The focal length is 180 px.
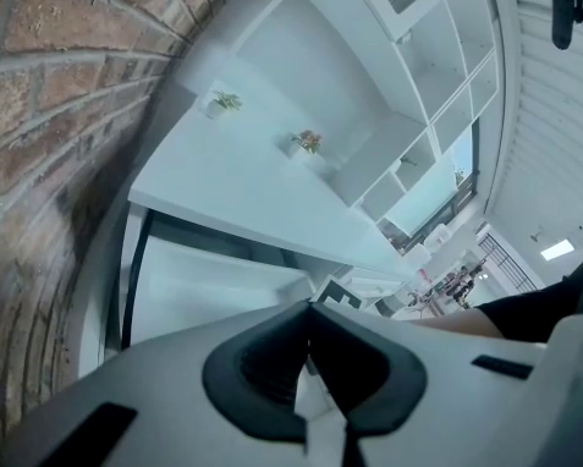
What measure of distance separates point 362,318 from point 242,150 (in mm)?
411

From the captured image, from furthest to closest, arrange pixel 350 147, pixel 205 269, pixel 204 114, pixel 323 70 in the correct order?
1. pixel 350 147
2. pixel 323 70
3. pixel 204 114
4. pixel 205 269

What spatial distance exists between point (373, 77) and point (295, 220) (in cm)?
76.6

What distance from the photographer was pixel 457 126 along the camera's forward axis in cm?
67.2

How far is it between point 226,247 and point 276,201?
32.8 centimetres

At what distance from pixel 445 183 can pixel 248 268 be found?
307.4 centimetres

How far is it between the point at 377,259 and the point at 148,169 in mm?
554

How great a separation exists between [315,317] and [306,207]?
0.33 m

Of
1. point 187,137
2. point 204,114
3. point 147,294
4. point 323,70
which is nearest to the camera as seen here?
point 147,294

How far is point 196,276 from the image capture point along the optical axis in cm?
32.2

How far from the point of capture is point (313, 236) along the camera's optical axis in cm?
32.4

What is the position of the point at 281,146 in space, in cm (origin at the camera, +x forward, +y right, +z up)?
(72.0, -4.5, 36.5)

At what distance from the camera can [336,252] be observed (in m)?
0.34

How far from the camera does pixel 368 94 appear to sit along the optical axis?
69.7cm

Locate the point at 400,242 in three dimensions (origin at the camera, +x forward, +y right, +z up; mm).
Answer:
(3067, 1983, -200)

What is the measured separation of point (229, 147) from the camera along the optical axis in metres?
0.35

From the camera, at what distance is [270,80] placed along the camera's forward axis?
56.6cm

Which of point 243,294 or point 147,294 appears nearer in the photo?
point 147,294

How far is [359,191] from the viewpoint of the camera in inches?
30.78

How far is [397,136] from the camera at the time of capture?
681 millimetres

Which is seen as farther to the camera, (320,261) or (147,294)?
(320,261)

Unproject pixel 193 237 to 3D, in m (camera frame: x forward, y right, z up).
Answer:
(0.519, -0.289, -0.016)

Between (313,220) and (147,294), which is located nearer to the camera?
(147,294)
